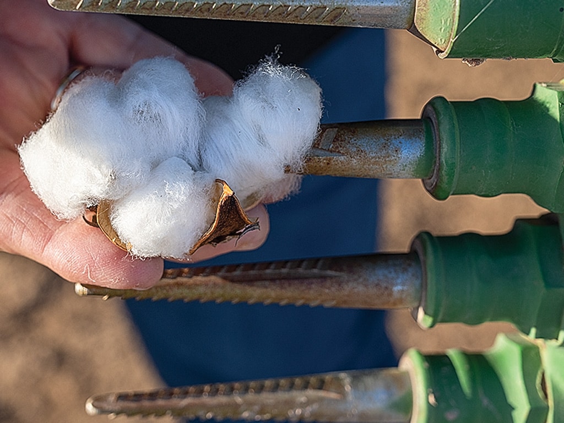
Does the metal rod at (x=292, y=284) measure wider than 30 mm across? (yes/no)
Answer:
no
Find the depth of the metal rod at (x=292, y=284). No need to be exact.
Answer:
306 mm
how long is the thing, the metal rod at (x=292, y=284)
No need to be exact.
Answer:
110 mm
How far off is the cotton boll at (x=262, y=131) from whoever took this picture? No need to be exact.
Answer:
279 mm
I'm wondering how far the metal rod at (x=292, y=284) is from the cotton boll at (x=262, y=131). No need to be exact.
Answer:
54 mm
